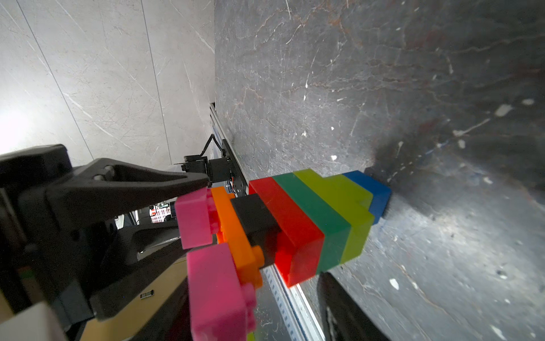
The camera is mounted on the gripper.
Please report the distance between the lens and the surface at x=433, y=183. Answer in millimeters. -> ~125mm
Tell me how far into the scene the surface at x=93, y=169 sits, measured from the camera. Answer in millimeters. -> ~126mm
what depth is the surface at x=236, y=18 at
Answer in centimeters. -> ~38.2cm
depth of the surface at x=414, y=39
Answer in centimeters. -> ~12.3cm
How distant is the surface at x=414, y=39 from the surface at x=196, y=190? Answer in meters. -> ~0.175m
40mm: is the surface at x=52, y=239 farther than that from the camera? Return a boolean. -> True
